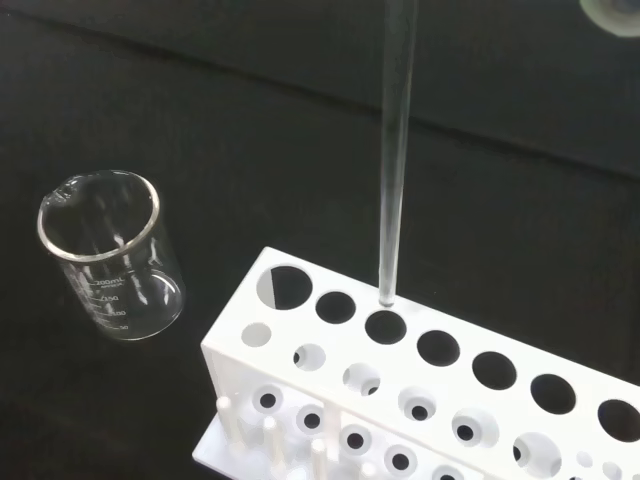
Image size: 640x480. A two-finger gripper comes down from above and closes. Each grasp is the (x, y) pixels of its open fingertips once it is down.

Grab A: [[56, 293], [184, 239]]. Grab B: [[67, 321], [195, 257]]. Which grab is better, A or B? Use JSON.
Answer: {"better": "A", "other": "slips"}

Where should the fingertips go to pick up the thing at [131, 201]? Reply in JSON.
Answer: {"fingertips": [[36, 268], [180, 214]]}

